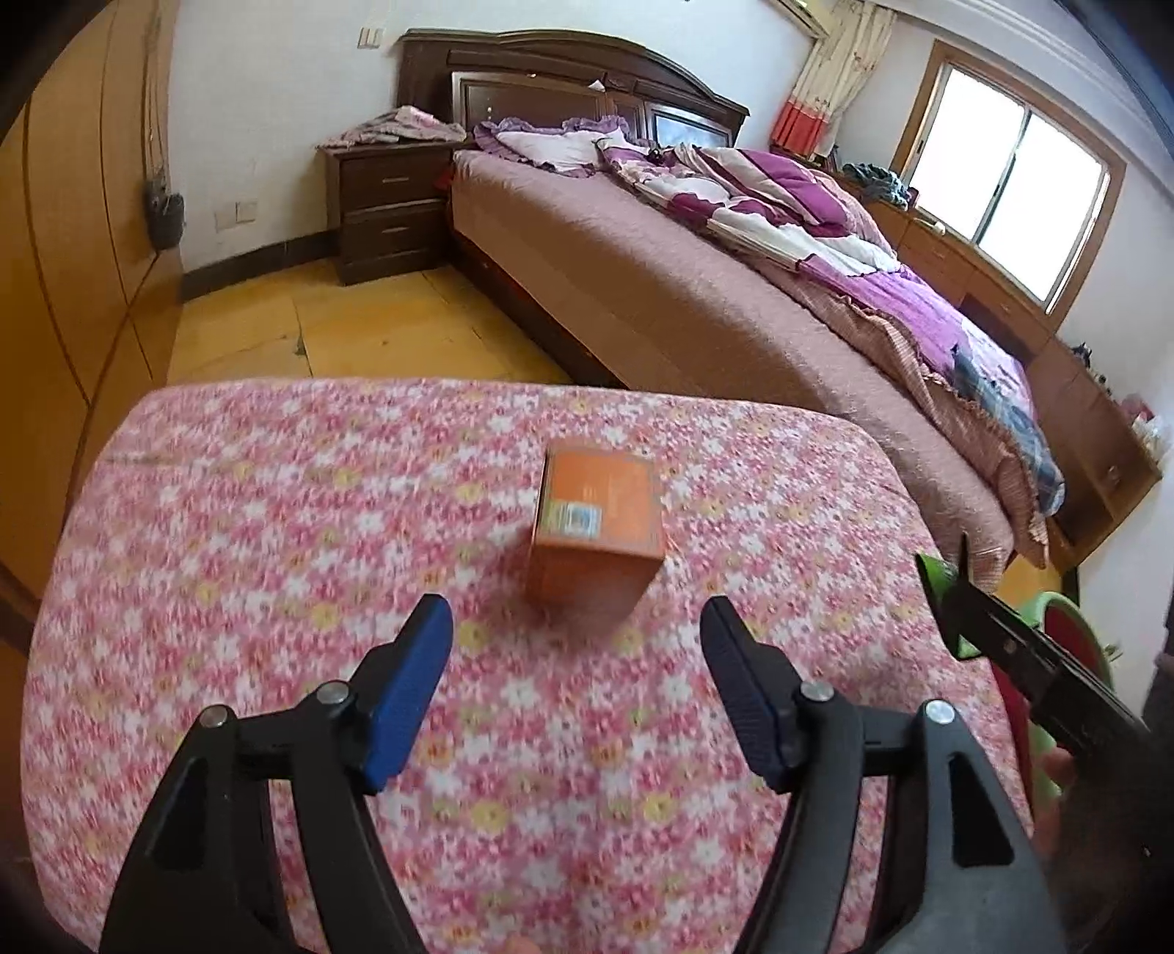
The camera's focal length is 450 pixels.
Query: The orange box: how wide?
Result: 1.7 inches
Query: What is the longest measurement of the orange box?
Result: 2.4 inches
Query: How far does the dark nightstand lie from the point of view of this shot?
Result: 47.8 inches
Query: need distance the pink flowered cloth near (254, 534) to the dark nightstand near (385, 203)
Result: 60.3 inches
